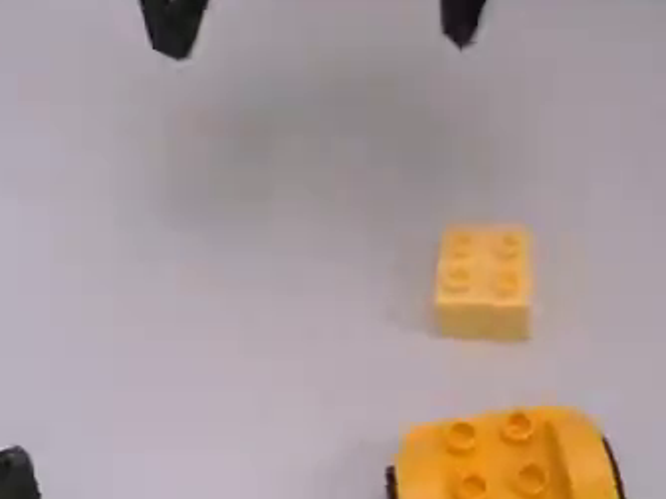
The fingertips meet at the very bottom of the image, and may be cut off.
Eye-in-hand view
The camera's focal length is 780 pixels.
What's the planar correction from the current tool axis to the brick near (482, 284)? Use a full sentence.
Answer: The in-plane displacement from the gripper axis to the brick near (482, 284) amounts to 22 millimetres right and 65 millimetres down.
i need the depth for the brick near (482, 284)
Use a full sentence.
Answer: The range from the camera to the brick near (482, 284) is 260 millimetres.
